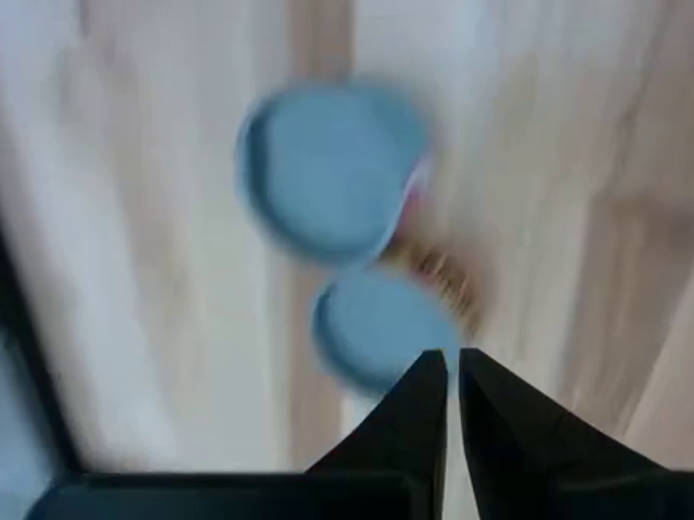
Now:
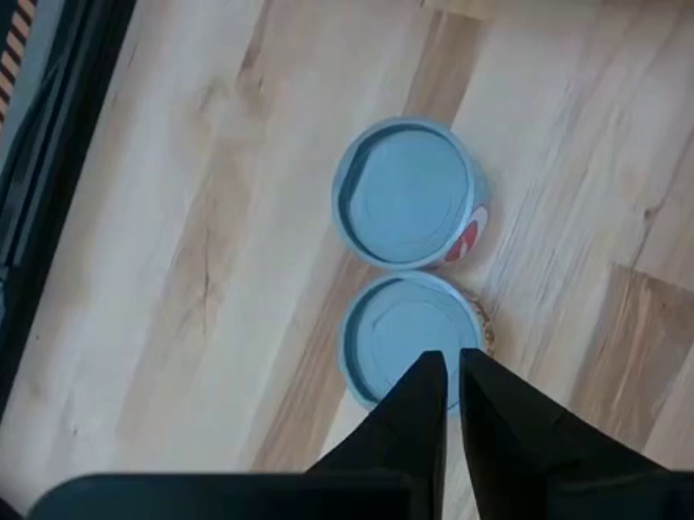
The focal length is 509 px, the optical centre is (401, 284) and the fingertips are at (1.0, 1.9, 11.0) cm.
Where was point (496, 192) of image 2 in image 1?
[436, 128]
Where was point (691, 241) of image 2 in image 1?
[684, 144]
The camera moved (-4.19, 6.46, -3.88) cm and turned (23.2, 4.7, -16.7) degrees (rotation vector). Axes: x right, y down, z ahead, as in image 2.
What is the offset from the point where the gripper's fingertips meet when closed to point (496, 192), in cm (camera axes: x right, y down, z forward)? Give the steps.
Same point in image 1: (436, 128)
Lens distortion: small
Without the rotation = (436, 128) rotated by (-23.2, -4.7, 16.7) degrees = (406, 346)
Disparity in y = 346 - 192 = 154 px
Pixels from centre = 346 - 284 = 62 px
Depth = (focal length · move down - pixels from centre · move ahead) / disparity = (509 · 6.46 - 62 · (-3.88)) / 154 = (3288.14 - (-240.56)) / 154 = 3528.7 / 154 = 22.9 cm
Right of the camera = (x - centre x) · depth / focal length = (496 - 401) · 22.9 / 509 = 4.3 cm
Down from the camera = (y - centre y) · depth / focal length = (192 - 284) · 22.9 / 509 = -4.1 cm
Offset = (right, down, depth) - fingertips = (4.3, -4.1, 22.9) - (1.0, 1.9, 11.0) = (3.3, -6.0, 11.9) cm
Between the fingers? no
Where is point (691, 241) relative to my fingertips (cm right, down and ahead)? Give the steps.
Same point in image 1: (684, 144)
Lens distortion: small
Without the rotation = (684, 144) rotated by (-23.2, -4.7, 16.7) degrees = (630, 431)
Disparity in y = 431 - 241 = 190 px
Pixels from centre = 431 - 284 = 147 px
Depth = (focal length · move down - pixels from centre · move ahead) / disparity = (509 · 6.46 - 147 · (-3.88)) / 190 = (3288.14 - (-570.36)) / 190 = 3858.5 / 190 = 20.3 cm
Right of the camera = (x - centre x) · depth / focal length = (691 - 401) · 20.3 / 509 = 11.6 cm
Down from the camera = (y - centre y) · depth / focal length = (241 - 284) · 20.3 / 509 = -1.7 cm
Offset = (right, down, depth) - fingertips = (11.6, -1.7, 20.3) - (1.0, 1.9, 11.0) = (10.6, -3.6, 9.3) cm
Between the fingers? no
